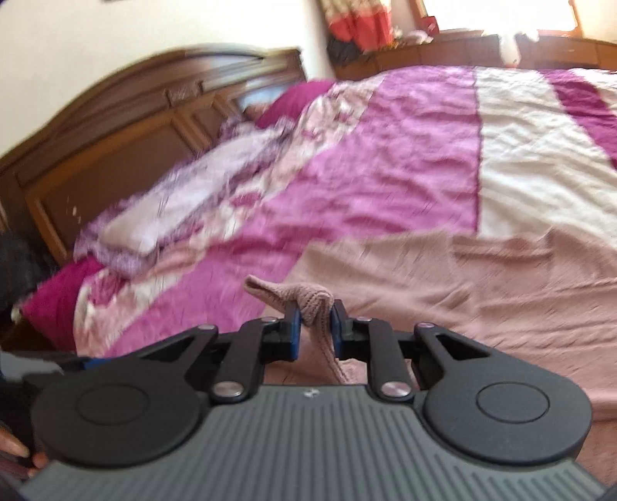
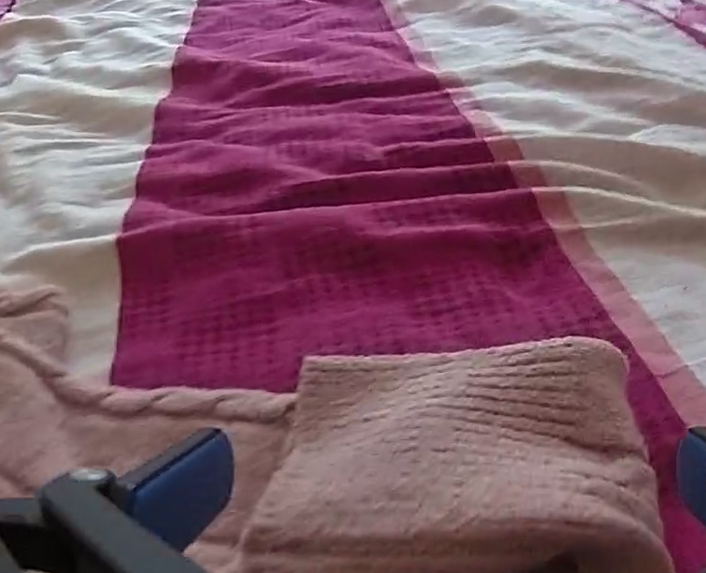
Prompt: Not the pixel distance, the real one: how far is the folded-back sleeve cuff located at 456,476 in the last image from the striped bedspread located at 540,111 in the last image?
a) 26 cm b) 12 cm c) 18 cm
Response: a)

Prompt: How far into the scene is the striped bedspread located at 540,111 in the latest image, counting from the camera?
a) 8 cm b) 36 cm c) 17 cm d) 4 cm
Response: b)

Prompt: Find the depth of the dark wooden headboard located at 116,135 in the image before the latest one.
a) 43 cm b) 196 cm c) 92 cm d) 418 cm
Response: c)

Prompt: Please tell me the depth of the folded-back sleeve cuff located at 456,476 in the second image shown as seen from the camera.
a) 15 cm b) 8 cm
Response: a)

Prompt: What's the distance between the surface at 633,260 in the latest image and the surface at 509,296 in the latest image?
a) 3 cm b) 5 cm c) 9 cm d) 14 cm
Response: b)

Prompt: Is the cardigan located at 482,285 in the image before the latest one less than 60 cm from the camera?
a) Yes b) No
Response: a)

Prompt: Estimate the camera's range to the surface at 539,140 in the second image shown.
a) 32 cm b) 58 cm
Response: a)

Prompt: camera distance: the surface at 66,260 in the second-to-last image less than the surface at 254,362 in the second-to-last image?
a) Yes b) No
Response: b)

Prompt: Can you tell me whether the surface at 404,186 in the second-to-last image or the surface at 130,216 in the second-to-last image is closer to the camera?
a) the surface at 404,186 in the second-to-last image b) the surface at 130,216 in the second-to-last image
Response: a)

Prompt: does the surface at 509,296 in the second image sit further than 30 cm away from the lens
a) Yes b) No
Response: b)

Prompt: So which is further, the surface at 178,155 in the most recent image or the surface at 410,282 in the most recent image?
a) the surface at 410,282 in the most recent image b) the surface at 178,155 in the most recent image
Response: b)

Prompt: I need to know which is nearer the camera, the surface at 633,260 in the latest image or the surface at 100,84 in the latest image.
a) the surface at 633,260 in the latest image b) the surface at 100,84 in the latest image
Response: a)

